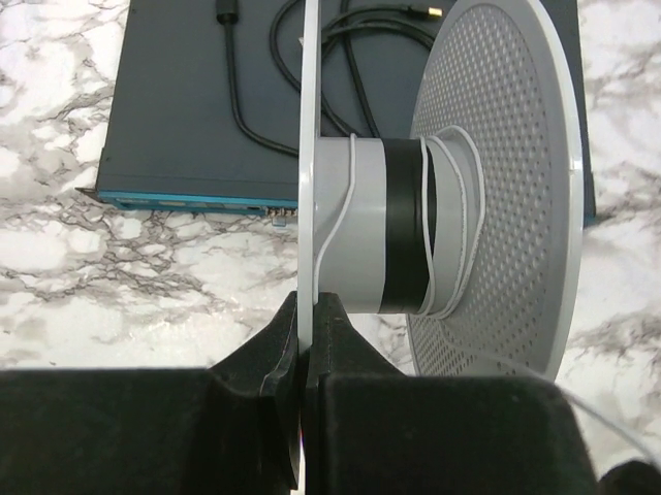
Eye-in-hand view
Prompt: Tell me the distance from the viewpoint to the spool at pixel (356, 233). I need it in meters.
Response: Around 0.150 m.

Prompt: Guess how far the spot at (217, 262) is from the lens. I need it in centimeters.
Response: Around 38.6 cm.

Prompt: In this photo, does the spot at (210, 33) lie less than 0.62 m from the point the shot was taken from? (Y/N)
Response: Y.

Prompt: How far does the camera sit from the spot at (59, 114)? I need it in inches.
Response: Around 16.3 in.

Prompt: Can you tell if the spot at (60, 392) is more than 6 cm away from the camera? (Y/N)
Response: N.

